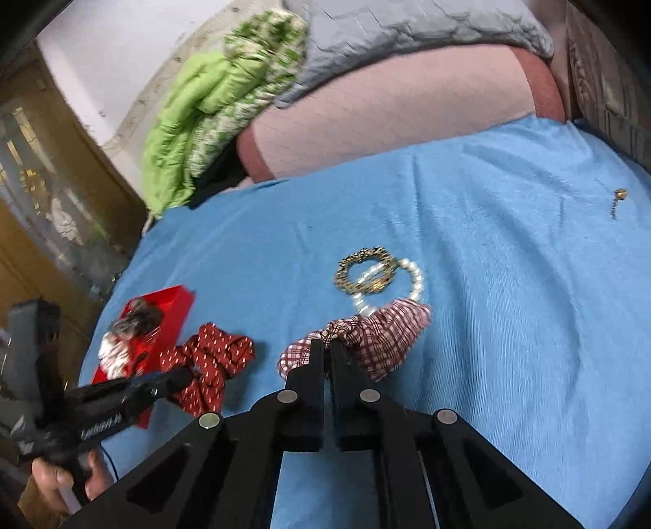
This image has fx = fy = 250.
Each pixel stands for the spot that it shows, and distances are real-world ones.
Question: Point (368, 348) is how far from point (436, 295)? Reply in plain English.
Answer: Somewhere around 105mm.

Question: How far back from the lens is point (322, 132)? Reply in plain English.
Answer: Point (322, 132) sits about 459mm away.

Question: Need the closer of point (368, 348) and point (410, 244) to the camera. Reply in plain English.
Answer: I'd say point (368, 348).

